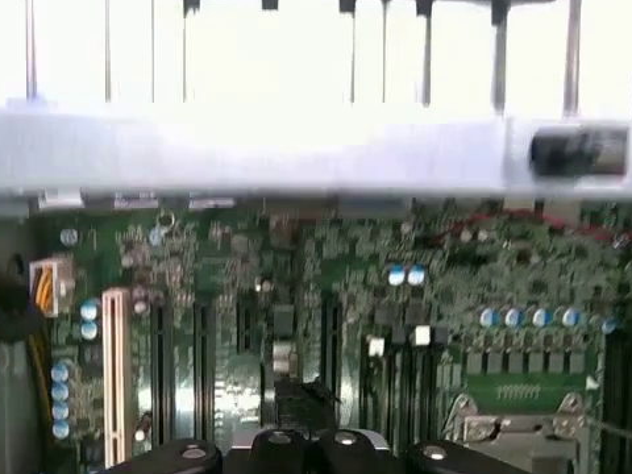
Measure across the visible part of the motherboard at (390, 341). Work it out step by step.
True size ~ 27.4 cm
Endpoints: (52, 331), (606, 348)
Size in the image = sqrt((606 - 52)**2 + (348 - 331)**2) = 554 px
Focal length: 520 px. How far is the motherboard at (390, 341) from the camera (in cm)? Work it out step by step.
Depth = focal length * true size / size in the image = 520 * 27.4 / 554 = 25.7 cm
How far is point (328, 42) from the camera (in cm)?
26.5
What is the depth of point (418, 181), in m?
0.10
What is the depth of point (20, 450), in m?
0.23
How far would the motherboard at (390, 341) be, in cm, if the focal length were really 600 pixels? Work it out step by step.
Depth = focal length * true size / size in the image = 600 * 27.4 / 554 = 29.7 cm
